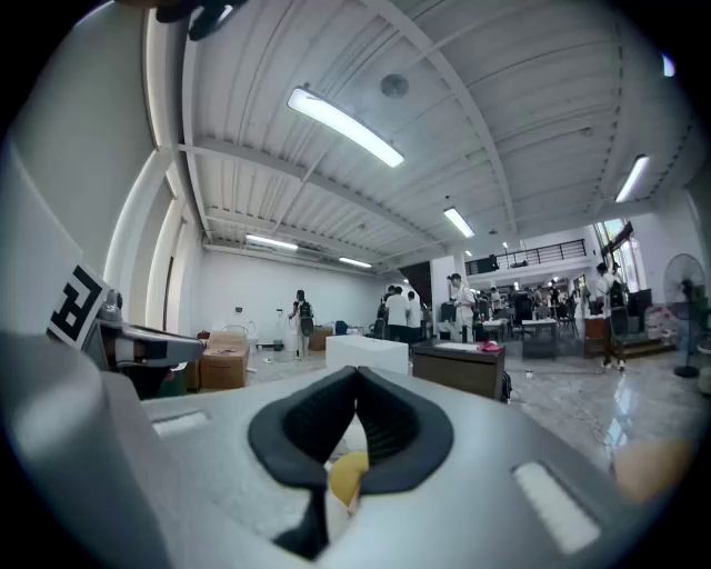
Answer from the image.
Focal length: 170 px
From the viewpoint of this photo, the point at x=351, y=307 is 580.2 centimeters away.
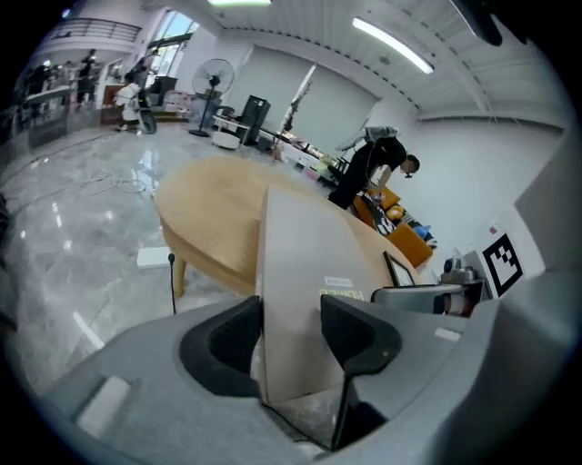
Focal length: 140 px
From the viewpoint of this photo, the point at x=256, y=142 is 309.3 centimeters away.
